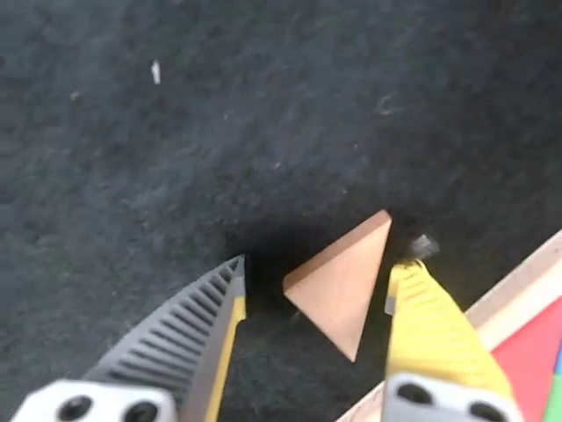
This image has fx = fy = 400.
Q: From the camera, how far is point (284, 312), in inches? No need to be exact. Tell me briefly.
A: Close to 5 inches.
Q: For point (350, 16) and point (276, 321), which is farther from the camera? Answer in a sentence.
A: The farther one is point (276, 321).
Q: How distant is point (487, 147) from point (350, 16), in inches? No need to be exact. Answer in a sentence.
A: It comes to 2 inches.
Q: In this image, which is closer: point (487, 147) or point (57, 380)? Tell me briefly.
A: Going with point (487, 147).
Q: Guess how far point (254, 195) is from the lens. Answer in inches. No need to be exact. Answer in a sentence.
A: I'd say 4 inches.
